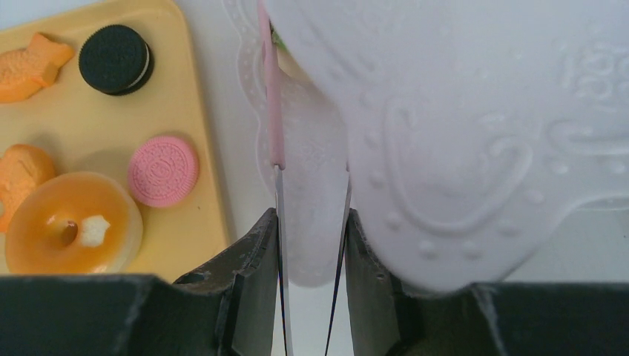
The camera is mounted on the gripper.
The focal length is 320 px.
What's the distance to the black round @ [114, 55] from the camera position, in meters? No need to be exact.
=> Looks like 0.21 m.
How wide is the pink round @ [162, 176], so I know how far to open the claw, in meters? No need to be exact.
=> 0.04 m wide.
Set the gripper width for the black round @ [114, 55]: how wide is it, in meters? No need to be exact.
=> It's about 0.05 m across.
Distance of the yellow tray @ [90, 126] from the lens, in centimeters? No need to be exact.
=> Somewhere near 21 cm.
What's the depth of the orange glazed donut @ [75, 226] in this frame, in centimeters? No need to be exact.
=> I'd say 17 cm.
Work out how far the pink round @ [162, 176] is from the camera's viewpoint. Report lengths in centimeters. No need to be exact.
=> Looks like 19 cm.
